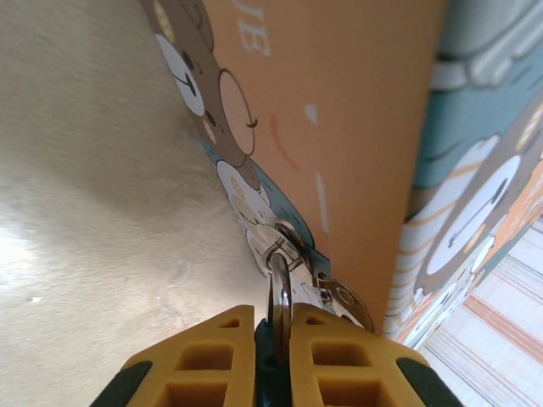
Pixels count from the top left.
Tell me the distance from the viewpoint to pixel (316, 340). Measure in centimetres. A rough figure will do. It's about 7 centimetres away.
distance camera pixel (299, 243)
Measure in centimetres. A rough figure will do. 8 centimetres from the camera.
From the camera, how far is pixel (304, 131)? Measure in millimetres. Its depth is about 56 millimetres.
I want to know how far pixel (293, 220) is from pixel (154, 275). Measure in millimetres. 66 millimetres or so.
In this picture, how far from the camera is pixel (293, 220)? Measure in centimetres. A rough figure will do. Somewhere near 8 centimetres.
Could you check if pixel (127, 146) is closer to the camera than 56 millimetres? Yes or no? no
